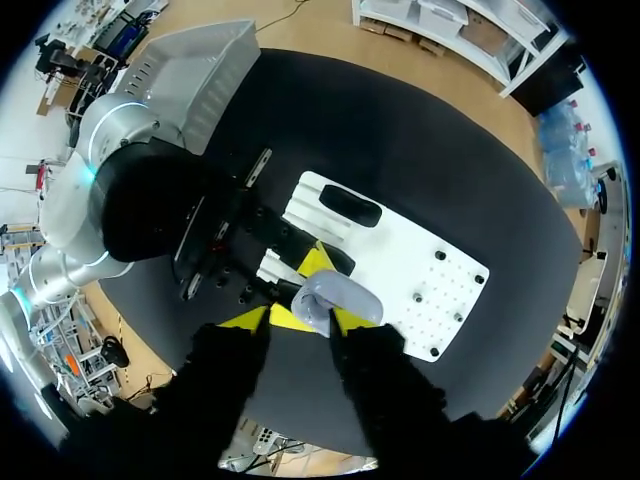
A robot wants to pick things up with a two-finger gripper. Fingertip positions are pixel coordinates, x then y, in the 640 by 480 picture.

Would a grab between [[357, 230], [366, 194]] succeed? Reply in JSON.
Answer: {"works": true}

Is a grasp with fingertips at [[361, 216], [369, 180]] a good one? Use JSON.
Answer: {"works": false, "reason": "finger_hits_object"}

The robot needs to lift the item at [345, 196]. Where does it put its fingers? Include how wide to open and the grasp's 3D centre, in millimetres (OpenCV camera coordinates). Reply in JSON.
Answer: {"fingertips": [[317, 185], [386, 217]], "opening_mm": 89, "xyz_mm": [51, -37, 235]}

